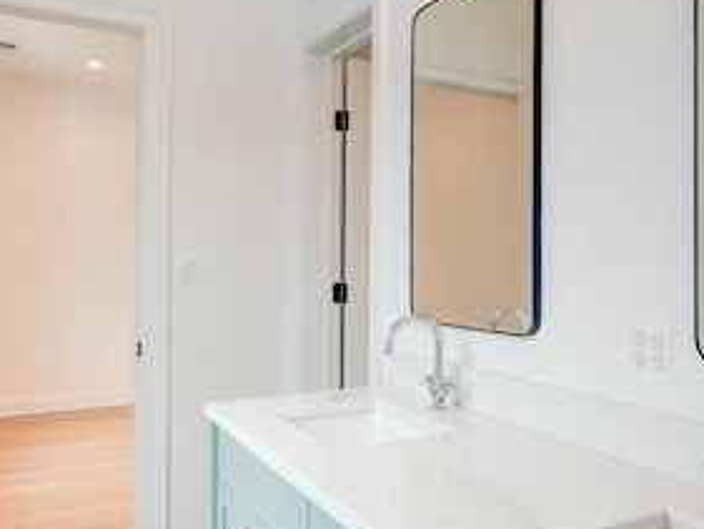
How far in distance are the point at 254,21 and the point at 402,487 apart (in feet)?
7.64

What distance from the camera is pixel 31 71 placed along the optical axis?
19.0 feet

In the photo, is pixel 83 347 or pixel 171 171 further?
pixel 83 347

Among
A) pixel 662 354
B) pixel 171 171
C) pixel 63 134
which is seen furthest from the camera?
pixel 63 134

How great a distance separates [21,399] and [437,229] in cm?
482

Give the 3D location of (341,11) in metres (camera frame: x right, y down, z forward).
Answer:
(-0.02, -0.89, 2.68)

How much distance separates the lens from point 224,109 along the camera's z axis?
9.96ft

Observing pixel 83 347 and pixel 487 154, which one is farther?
pixel 83 347

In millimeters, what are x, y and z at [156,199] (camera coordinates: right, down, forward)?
(-673, -238, 2915)

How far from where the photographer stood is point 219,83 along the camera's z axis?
9.94ft

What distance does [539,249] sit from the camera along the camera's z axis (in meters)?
1.60

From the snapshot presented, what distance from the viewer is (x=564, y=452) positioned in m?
1.39

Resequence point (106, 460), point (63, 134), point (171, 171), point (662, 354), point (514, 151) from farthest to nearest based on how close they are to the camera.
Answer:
point (63, 134) > point (106, 460) > point (171, 171) > point (514, 151) > point (662, 354)

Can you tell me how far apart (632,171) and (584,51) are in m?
0.30

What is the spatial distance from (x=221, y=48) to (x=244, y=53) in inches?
3.4

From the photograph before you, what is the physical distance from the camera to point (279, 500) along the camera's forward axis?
148cm

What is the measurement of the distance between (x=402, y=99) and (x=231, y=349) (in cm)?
129

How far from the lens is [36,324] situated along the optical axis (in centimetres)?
608

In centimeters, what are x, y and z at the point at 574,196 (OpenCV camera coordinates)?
(47, -14, 149)

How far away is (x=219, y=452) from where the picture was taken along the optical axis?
1.91 m

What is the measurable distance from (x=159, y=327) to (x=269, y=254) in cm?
49

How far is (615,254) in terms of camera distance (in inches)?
54.4

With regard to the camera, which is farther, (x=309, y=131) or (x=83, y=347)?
(x=83, y=347)
